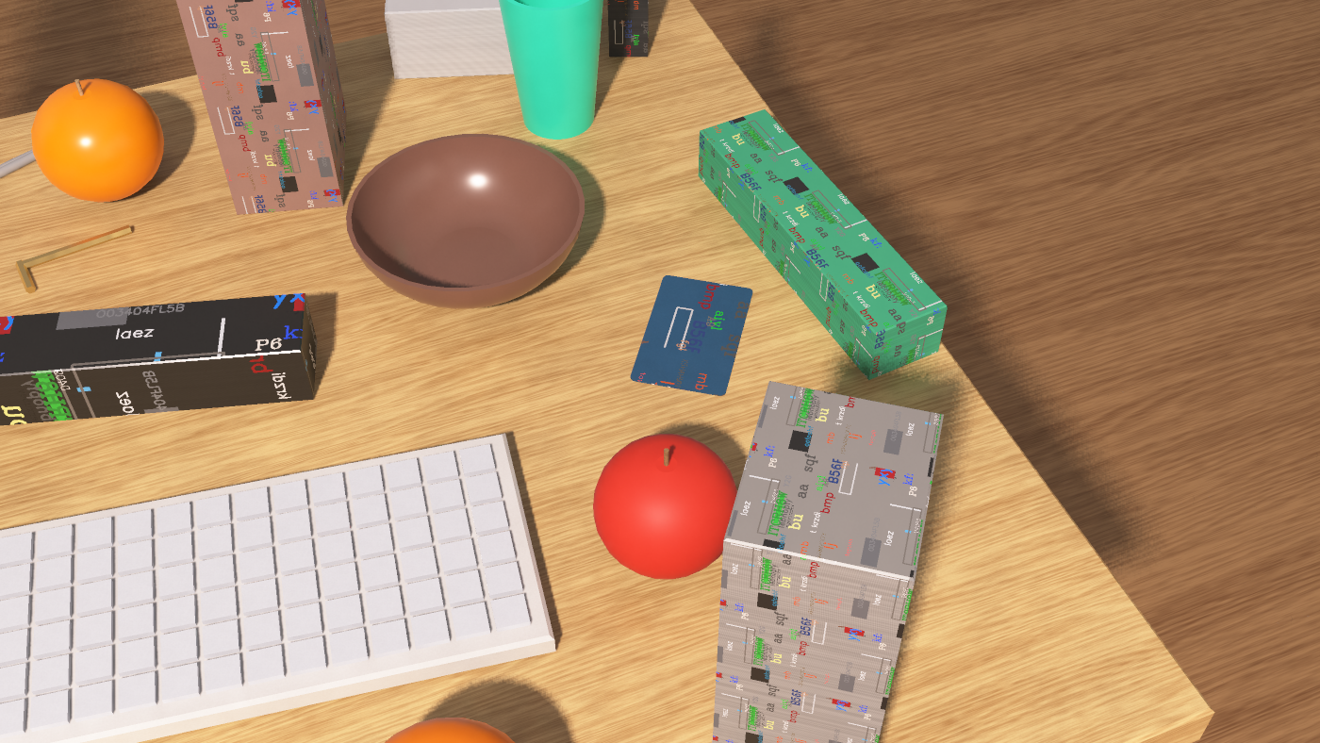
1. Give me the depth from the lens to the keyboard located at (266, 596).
693 millimetres
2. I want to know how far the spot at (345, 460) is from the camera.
770 millimetres
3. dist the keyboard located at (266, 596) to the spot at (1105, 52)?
1771 millimetres
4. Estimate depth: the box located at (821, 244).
828 millimetres
